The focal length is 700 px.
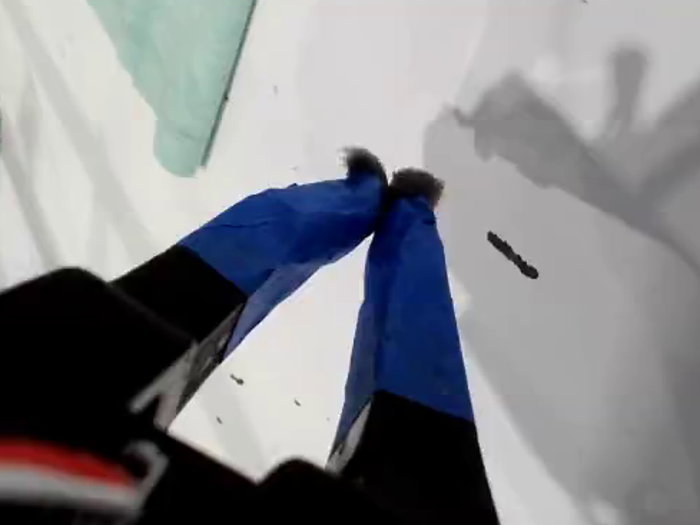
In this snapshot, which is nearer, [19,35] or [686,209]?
[686,209]

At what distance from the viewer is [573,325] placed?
6.30 inches

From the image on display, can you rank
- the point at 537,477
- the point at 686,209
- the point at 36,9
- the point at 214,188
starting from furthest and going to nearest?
the point at 36,9
the point at 214,188
the point at 537,477
the point at 686,209

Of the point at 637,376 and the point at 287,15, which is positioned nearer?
the point at 637,376

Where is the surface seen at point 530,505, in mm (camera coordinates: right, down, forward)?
(48, 65, 186)

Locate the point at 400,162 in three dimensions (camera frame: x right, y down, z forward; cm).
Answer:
(1.4, -2.8, 19.2)

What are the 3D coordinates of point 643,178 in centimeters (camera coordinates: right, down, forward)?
(5.9, -1.7, 13.8)

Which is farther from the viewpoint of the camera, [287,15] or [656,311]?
[287,15]

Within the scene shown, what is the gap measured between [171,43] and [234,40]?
46 mm

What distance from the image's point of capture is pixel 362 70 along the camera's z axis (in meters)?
0.195

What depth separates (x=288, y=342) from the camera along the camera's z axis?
0.262 m

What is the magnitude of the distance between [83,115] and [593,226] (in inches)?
12.05

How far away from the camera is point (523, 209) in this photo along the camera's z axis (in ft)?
0.534

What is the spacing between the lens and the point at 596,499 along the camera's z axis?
168mm

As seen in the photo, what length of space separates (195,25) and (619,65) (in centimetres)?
16.7

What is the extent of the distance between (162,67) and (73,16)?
0.337 ft

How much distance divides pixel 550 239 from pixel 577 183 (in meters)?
0.015

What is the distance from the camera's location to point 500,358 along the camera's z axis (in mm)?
180

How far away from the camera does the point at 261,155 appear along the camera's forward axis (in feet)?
0.808

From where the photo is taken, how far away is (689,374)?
5.56 inches

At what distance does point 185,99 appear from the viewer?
10.88 inches

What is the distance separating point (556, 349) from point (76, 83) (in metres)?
0.307

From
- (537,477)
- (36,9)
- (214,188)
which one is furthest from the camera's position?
(36,9)
